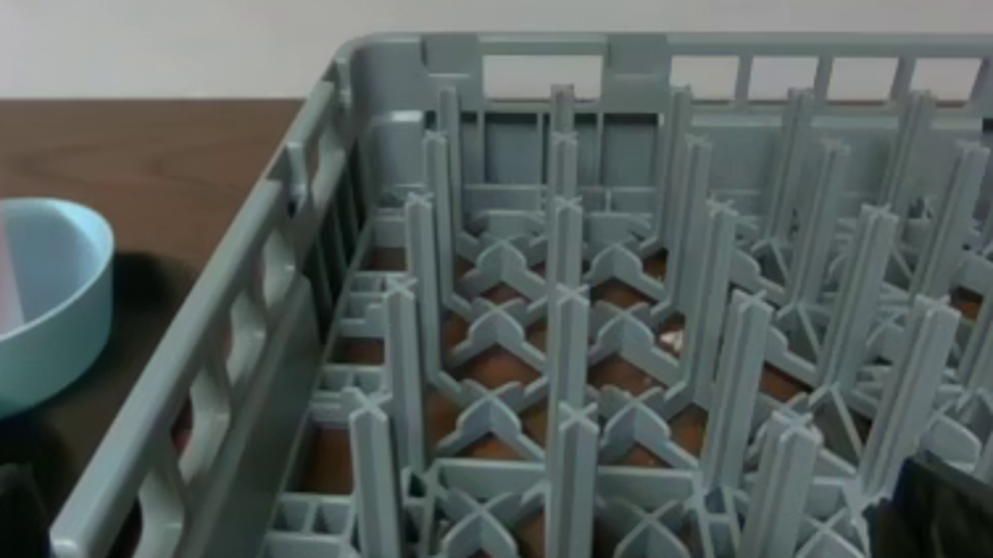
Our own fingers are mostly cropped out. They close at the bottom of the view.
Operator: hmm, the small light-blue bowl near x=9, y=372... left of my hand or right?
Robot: left
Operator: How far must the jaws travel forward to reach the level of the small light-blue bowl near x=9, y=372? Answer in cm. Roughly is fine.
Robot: 21
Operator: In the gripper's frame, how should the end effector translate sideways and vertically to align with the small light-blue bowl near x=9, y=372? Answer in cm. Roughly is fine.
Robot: 17 to the left, then 12 down
